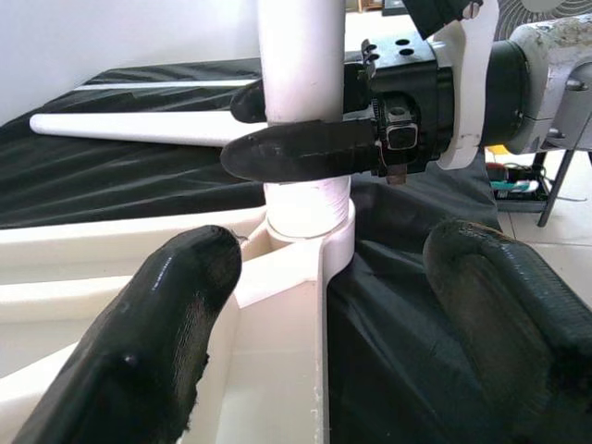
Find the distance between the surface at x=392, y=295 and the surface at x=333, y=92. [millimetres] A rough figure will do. 136
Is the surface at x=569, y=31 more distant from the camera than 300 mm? no
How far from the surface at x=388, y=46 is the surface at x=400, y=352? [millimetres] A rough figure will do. 156
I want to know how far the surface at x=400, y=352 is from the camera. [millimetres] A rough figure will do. 209
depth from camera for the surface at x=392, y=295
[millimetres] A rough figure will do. 240
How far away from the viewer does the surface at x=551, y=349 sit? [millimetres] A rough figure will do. 57
